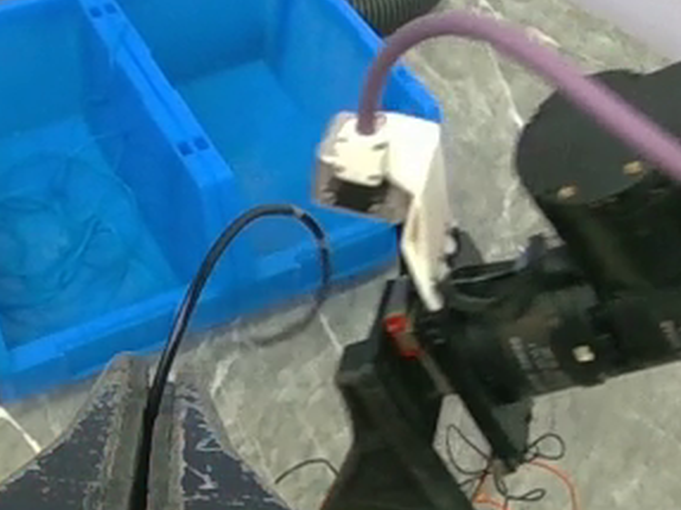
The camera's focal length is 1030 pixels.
| farther from viewpoint the point at (238,397) vs the point at (404,1) | The point at (404,1) |
| the point at (549,447)-the point at (444,333) closer to camera | The point at (444,333) |
| the point at (238,444) distance from lens | 23.7 inches |
| the point at (245,366) z distance from camera | 25.0 inches |
| the point at (150,266) observed depth | 26.3 inches |
